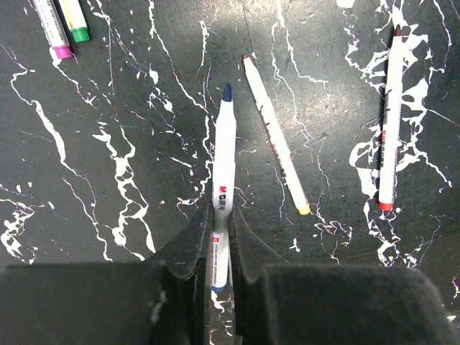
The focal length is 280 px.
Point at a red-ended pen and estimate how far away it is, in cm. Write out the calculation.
Position in the image: (389, 118)
Edge pixels: (385, 210), (398, 27)
Span in the image = √((398 − 385)² + (210 − 27)²) = 183 px
Physical span ≈ 13.3 cm
Depth = focal length × physical span / span in the image = 280 × 13.3 / 183 = 20.3 cm
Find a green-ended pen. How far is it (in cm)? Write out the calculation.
Position in the image: (74, 20)
Edge pixels: (66, 23), (84, 16)
Span in the image = √((84 − 66)² + (23 − 16)²) = 19 px
Physical span ≈ 1.2 cm
Depth = focal length × physical span / span in the image = 280 × 1.2 / 19 = 17.7 cm
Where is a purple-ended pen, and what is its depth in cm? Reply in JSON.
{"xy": [54, 29], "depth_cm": 17.6}
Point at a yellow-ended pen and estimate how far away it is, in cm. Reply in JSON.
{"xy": [277, 137], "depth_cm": 20.6}
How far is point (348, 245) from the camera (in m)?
0.254
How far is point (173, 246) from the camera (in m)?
0.089
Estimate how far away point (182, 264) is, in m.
0.073
